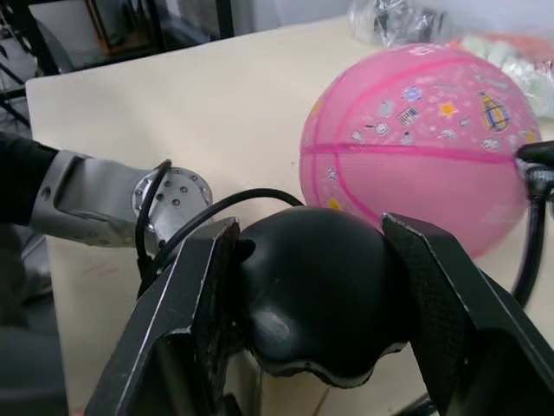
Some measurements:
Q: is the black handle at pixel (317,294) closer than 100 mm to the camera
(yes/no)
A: Yes
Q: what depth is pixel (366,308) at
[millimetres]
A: ~72 mm
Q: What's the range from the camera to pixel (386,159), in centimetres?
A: ~20.9 cm
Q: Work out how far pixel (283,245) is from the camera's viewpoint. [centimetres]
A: ~8.1 cm
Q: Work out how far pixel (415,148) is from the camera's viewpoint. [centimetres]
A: ~20.3 cm
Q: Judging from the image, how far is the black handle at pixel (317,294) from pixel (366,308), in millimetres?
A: ~11 mm
